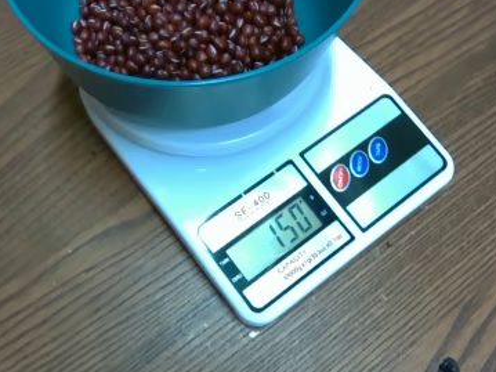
Question: Longest side of the display at (286,228) — how long in inches? Answer in JSON.
Answer: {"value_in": 2.0}

Question: Estimate the distance between the camera and the scale. Answer in inches. Answer in JSON.
Answer: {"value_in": 9.6}

Question: how wide would u say the display at (286,228) is
Answer in inches. Answer in JSON.
Answer: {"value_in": 0.8}

